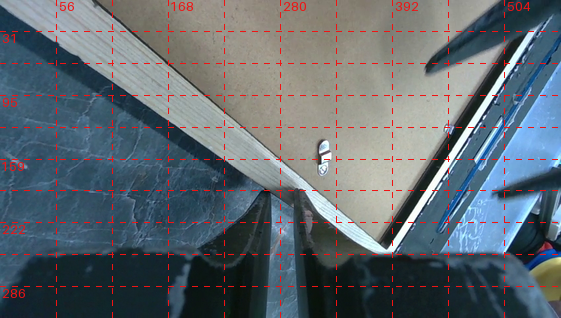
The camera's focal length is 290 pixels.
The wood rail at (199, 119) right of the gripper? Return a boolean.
false
